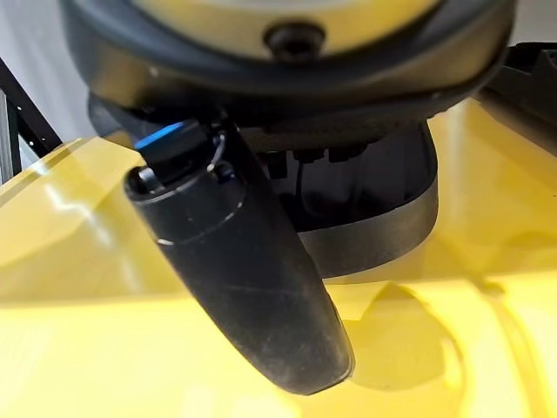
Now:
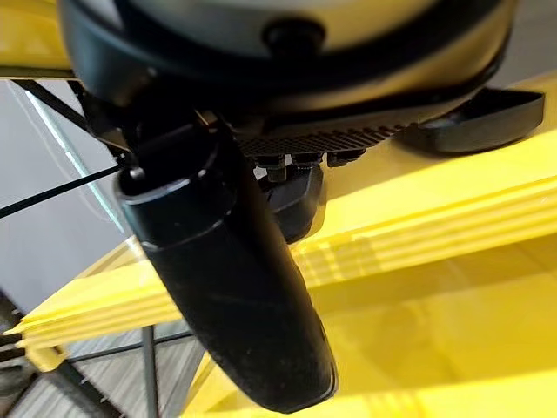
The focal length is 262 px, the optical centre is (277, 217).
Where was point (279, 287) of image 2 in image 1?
on the gripper
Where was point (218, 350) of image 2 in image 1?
on the gripper
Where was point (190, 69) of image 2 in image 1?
on the gripper
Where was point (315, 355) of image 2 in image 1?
on the gripper
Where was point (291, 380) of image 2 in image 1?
on the gripper
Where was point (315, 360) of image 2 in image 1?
on the gripper
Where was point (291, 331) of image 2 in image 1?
on the gripper
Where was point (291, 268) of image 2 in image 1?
on the gripper
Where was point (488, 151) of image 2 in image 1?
out of view
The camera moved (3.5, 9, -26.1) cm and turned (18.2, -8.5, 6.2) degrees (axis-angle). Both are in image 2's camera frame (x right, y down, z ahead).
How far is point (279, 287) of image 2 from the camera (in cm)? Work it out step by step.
In image 1: it moves with the camera, so can't triangulate
Depth by eye ≈ 6.2 cm
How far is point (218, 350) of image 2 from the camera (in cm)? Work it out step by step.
In image 1: it moves with the camera, so can't triangulate
Depth by eye ≈ 6.5 cm
